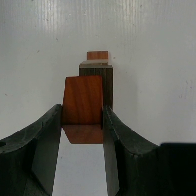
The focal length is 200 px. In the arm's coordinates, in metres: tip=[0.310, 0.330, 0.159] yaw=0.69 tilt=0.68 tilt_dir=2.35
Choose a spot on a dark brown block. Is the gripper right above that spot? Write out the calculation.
Dark brown block: pixel (107, 82)
Spot straight below the gripper: (82, 109)
Gap right in the image ~ 0.020 m
Gap up in the image ~ 0.016 m
Image right, in the arm's axes = (cos(yaw), sin(yaw)) = (cos(0.69), sin(0.69)) = (0.771, 0.637)
Image up, in the arm's axes = (-sin(yaw), cos(yaw)) = (-0.637, 0.771)
Move = gap right * image right + gap up * image up = 0.020 * (0.771, 0.637) + 0.016 * (-0.637, 0.771) = (0.005, 0.025) m
Target = tip + move = (0.310, 0.330) + (0.005, 0.025) = (0.315, 0.355) m
Length of the move = sqrt(0.005**2 + 0.025**2) = 0.025 m
Lined up (within 0.02 m)? 0.025 >= 0.02, so no
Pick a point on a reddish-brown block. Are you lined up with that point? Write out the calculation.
Reddish-brown block: pixel (82, 100)
Spot straight below the gripper: (82, 109)
Gap right in the image ~ 0.001 m
Gap up in the image ~ 0.008 m
Image right, in the arm's axes = (cos(yaw), sin(yaw)) = (cos(0.69), sin(0.69)) = (0.771, 0.637)
Image up, in the arm's axes = (-sin(yaw), cos(yaw)) = (-0.637, 0.771)
Move = gap right * image right + gap up * image up = 0.001 * (0.771, 0.637) + 0.008 * (-0.637, 0.771) = (-0.004, 0.007) m
Target = tip + move = (0.310, 0.330) + (-0.004, 0.007) = (0.306, 0.337) m
Length of the move = sqrt((-0.004)**2 + 0.007**2) = 0.008 m
Lined up (within 0.02 m)? 0.008 < 0.02, so yes
